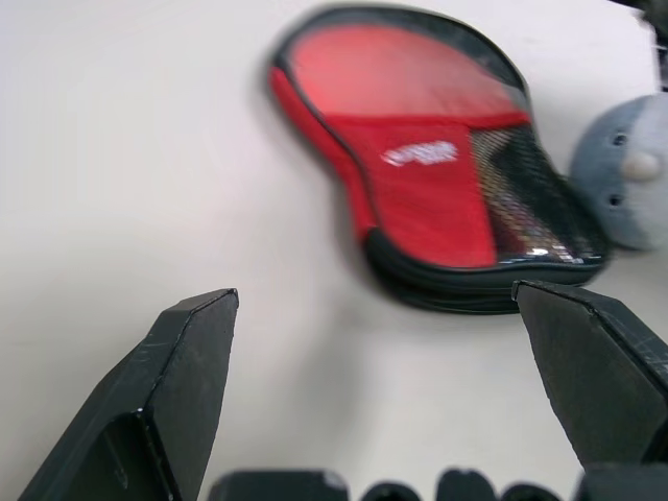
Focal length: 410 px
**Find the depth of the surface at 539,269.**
roughly 17.0 cm

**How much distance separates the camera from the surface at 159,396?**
roughly 6.1 cm

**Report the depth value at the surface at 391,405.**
roughly 14.3 cm

